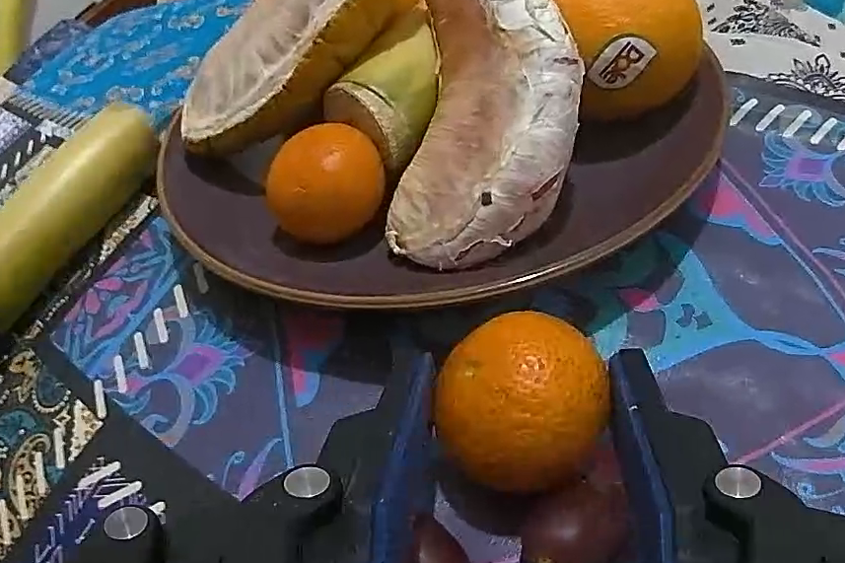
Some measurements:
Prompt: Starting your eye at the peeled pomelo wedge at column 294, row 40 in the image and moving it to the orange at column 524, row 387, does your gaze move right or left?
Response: right

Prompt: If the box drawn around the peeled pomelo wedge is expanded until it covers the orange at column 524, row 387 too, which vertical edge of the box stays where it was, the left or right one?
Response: left

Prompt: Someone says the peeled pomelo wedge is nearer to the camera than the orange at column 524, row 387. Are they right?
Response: no

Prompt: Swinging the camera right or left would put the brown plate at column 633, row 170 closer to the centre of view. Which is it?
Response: right

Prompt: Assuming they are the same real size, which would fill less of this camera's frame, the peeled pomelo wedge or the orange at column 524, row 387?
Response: the peeled pomelo wedge

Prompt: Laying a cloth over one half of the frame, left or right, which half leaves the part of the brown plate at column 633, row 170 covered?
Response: right

